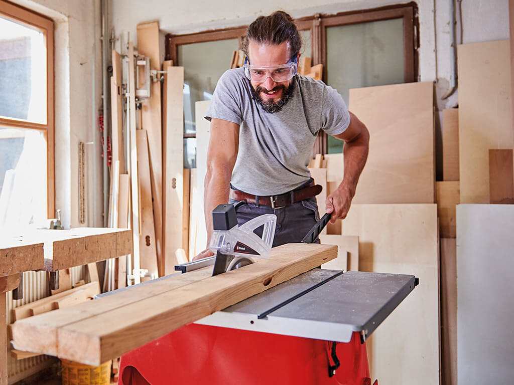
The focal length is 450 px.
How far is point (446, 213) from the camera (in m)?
2.736
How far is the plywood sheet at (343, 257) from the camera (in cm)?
268.0
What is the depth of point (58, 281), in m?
3.248
